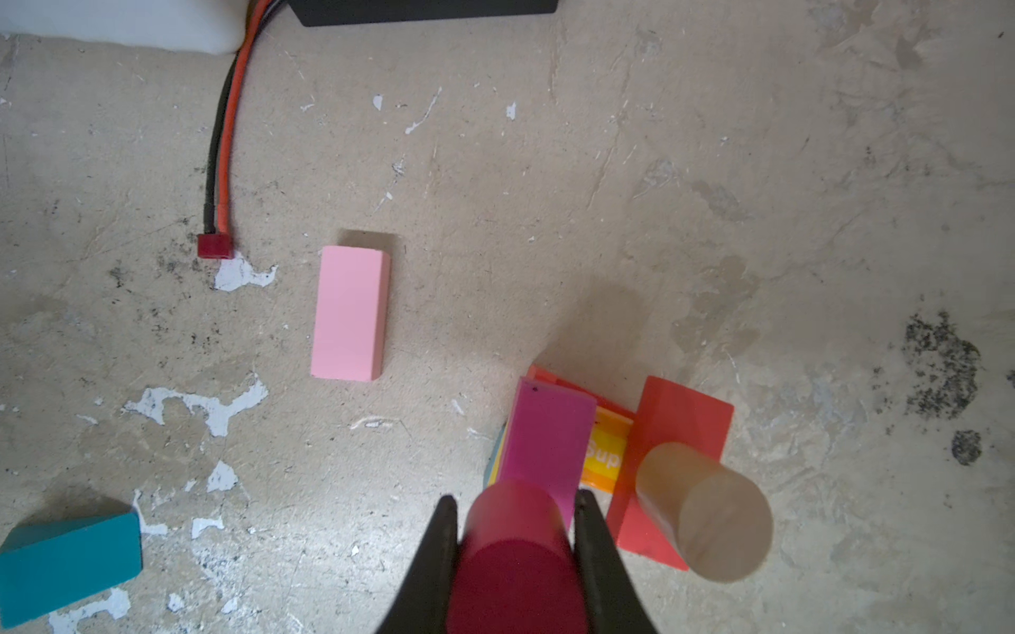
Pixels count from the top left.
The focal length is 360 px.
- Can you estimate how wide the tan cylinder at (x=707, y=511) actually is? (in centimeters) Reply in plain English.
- The real width of the tan cylinder at (x=707, y=511) is roughly 2.8 centimeters.
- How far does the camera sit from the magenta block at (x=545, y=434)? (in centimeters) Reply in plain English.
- The camera is separated from the magenta block at (x=545, y=434) by 12.8 centimeters.
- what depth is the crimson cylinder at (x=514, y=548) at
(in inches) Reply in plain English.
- The z-distance from the camera to the crimson cylinder at (x=514, y=548) is 2.8 inches.
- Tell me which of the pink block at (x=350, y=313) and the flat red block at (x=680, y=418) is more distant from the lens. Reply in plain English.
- Ranking the pink block at (x=350, y=313) and the flat red block at (x=680, y=418) by depth, the farther comes out as the pink block.
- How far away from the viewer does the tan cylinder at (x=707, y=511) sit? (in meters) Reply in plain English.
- The camera is separated from the tan cylinder at (x=707, y=511) by 0.098 meters.
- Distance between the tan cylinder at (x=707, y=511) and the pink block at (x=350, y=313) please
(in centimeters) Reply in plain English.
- Going straight from the tan cylinder at (x=707, y=511) to the pink block at (x=350, y=313) covers 15.8 centimeters.
